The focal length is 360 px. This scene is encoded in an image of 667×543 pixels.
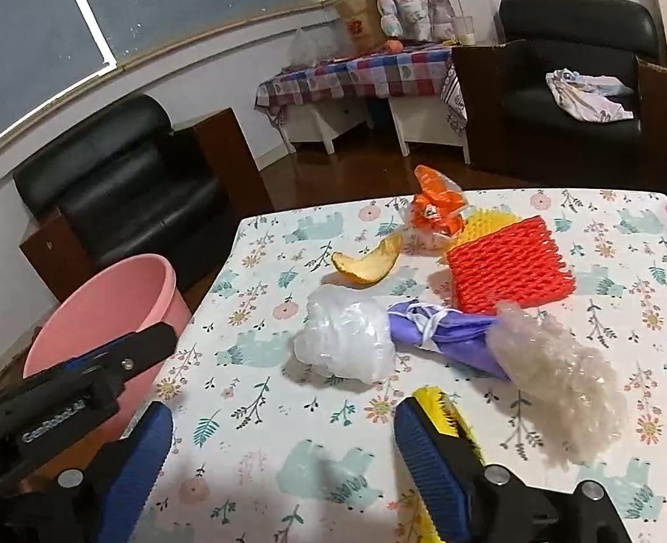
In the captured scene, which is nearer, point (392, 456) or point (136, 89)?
point (392, 456)

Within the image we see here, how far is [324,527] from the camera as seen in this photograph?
15.6 centimetres

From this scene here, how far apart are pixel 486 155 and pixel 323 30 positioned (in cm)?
166.4

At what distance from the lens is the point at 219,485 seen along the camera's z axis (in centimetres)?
18.8

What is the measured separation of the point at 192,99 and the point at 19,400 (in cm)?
208.0

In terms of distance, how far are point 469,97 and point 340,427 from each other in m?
1.390

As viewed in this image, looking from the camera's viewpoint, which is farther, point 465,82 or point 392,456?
point 465,82

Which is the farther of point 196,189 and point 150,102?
point 150,102

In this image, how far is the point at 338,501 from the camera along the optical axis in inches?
6.61

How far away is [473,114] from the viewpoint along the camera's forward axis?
49.66 inches

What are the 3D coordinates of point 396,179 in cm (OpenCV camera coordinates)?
(29.0, -41.7, 157.9)

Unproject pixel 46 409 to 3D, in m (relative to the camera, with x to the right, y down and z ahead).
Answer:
(-0.086, 0.040, 0.077)

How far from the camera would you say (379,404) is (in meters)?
0.213

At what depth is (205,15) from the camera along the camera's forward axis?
5.296 feet

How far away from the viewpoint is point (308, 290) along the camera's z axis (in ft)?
1.050

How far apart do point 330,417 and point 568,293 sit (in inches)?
7.65

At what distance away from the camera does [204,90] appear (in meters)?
1.784

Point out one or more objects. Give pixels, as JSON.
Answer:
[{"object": "yellow foam net", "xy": [436, 412]}]
